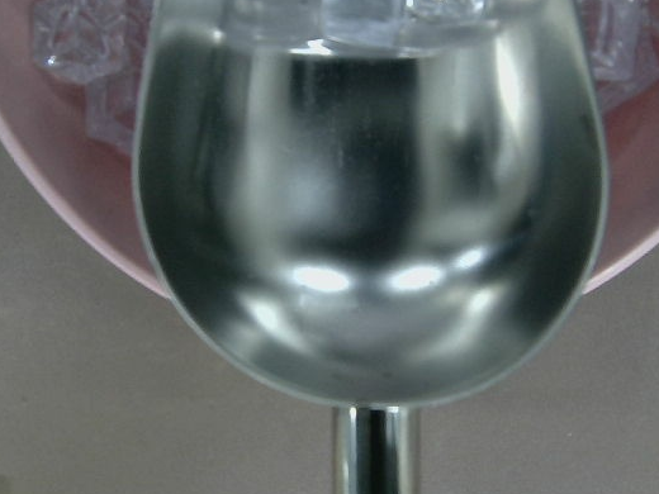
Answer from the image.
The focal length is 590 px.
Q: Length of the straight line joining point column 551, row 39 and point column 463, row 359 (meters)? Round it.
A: approx. 0.08 m
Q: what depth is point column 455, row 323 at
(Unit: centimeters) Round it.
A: approx. 13 cm
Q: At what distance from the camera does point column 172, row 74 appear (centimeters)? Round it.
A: approx. 13 cm
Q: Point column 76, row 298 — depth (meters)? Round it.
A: approx. 0.24 m
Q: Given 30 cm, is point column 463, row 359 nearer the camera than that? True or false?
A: true
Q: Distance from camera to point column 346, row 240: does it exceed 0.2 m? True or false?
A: false
